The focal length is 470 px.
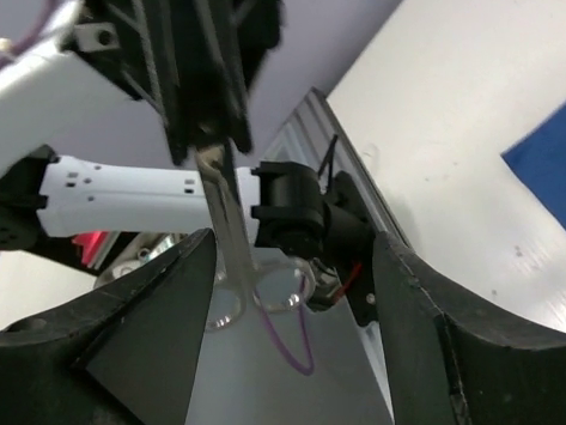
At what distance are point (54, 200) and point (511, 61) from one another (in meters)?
0.45

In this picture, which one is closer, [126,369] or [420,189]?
[126,369]

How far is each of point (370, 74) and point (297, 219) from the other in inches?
11.52

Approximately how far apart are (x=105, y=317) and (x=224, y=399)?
0.65 m

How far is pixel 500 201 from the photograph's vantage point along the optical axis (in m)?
0.42

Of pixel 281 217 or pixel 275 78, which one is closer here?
pixel 281 217

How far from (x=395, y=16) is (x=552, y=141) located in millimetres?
329

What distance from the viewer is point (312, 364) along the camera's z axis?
0.55 meters

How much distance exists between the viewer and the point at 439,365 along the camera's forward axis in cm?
7.0

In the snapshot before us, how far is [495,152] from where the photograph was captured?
0.43m

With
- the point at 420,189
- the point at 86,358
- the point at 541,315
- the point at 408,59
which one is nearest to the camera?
the point at 86,358

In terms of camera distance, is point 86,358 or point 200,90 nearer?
point 86,358

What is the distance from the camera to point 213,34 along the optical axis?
11.7 centimetres

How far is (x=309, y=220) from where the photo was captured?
0.45 metres

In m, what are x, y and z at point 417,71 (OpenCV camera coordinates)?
(0.165, -0.174, 0.560)

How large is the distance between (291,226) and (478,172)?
18.9cm

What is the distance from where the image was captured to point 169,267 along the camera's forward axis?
110 millimetres

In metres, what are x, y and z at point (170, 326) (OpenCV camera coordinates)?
(-0.024, 0.024, 0.105)

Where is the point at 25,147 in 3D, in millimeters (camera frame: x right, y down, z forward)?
(-188, -48, 349)

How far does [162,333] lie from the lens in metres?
0.10

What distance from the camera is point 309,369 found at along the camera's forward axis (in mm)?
556

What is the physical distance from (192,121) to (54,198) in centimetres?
34.8

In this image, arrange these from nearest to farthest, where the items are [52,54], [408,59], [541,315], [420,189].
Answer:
[52,54]
[541,315]
[420,189]
[408,59]
